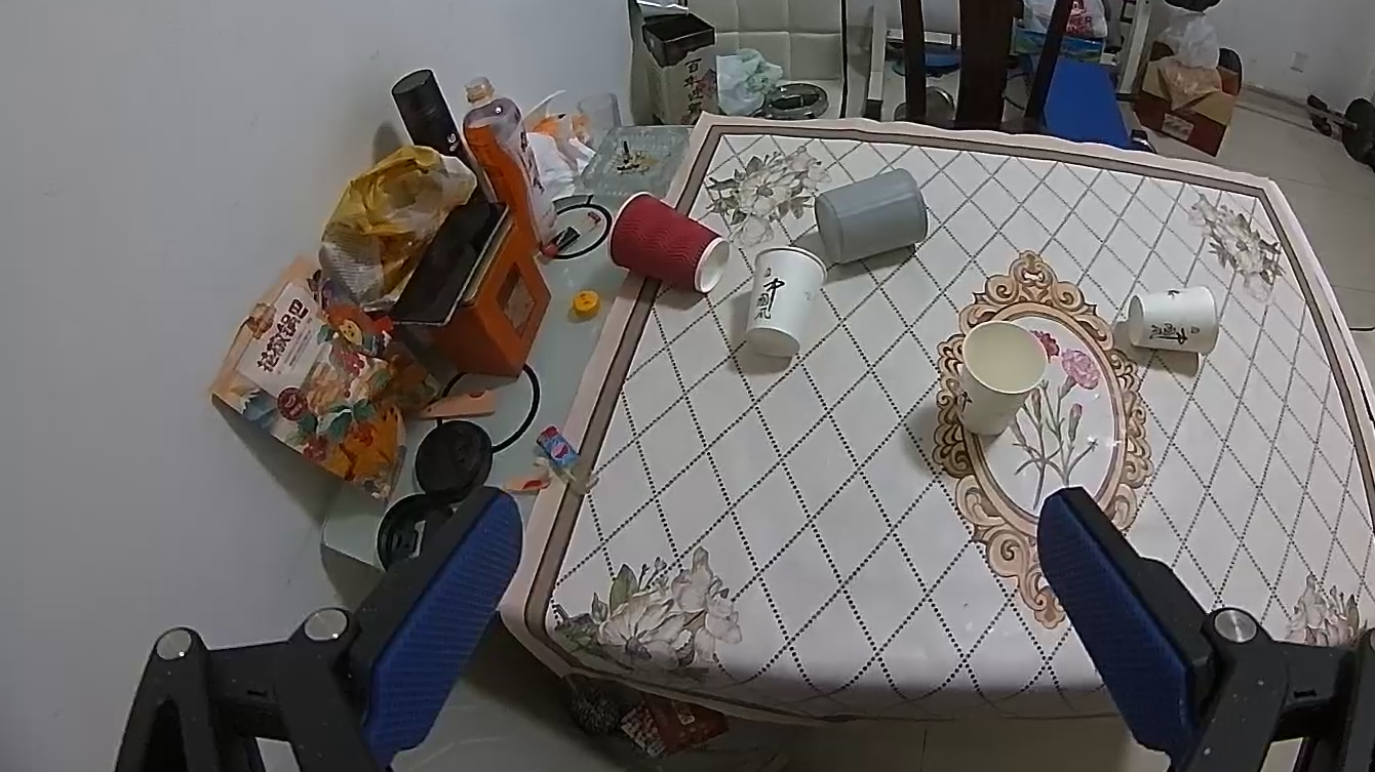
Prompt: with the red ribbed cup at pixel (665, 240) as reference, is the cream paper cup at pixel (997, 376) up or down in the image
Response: Down

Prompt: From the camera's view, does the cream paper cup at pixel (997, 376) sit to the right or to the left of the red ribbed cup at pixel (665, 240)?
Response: Right

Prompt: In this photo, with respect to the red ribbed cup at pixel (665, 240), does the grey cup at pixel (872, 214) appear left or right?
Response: Right

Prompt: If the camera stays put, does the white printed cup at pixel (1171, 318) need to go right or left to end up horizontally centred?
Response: Left

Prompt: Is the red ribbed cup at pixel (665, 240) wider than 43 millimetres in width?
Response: Yes

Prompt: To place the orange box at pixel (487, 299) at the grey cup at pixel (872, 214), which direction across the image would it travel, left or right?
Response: Right

